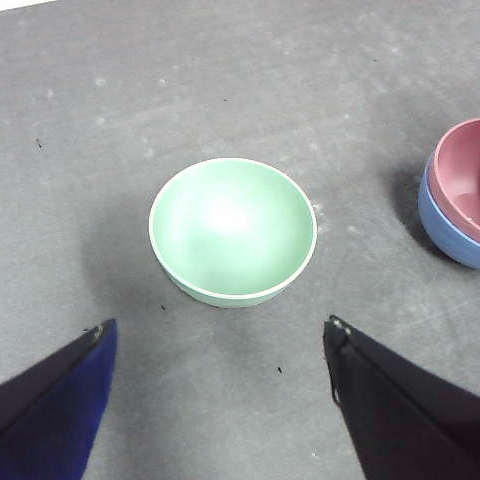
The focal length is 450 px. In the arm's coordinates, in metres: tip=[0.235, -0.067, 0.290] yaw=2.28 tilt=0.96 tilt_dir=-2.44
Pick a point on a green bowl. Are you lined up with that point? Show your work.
Green bowl: at (232, 222)
Going straight down, the gripper lands at: (220, 476)
Gap right in the image ≈ 0.014 m
Gap up in the image ≈ 0.236 m
Image right, in the arm's axes = (cos(yaw), sin(yaw)) = (cos(2.28), sin(2.28)) = (-0.651, 0.759)
Image up, in the arm's axes = (-sin(yaw), cos(yaw)) = (-0.759, -0.651)
Move = gap right × image right + gap up × image up = 0.014 × (-0.651, 0.759) + 0.236 × (-0.759, -0.651) = (-0.188, -0.143) m
New position = tip + move = (0.235, -0.067) + (-0.188, -0.143) = (0.047, -0.210) m
Length of the move = √((-0.188)² + (-0.143)²) = 0.236 m
Lined up (within 0.02 m)? 0.236 ≥ 0.02, so no
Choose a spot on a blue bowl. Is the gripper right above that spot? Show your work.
Blue bowl: at (457, 245)
Going straight down, the gripper lands at: (220, 476)
Gap right in the image ≈ 0.216 m
Gap up in the image ≈ 0.177 m
Image right, in the arm's axes = (cos(yaw), sin(yaw)) = (cos(2.28), sin(2.28)) = (-0.651, 0.759)
Image up, in the arm's axes = (-sin(yaw), cos(yaw)) = (-0.759, -0.651)
Move = gap right × image right + gap up × image up = 0.216 × (-0.651, 0.759) + 0.177 × (-0.759, -0.651) = (-0.275, 0.049) m
New position = tip + move = (0.235, -0.067) + (-0.275, 0.049) = (-0.040, -0.018) m
Length of the move = √((-0.275)² + 0.049²) = 0.279 m
Lined up (within 0.02 m)? 0.279 ≥ 0.02, so no
